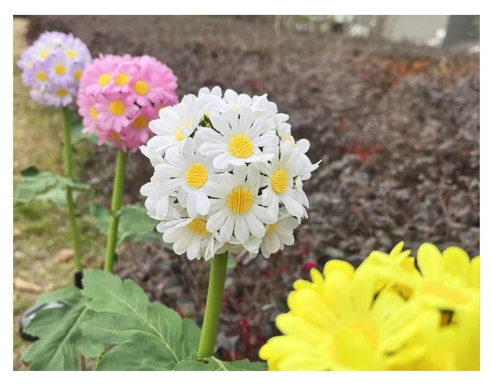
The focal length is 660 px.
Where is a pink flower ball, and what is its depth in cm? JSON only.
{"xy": [125, 98], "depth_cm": 65.1}
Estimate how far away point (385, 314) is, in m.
0.40
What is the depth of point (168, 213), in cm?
49.1
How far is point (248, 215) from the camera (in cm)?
48.2
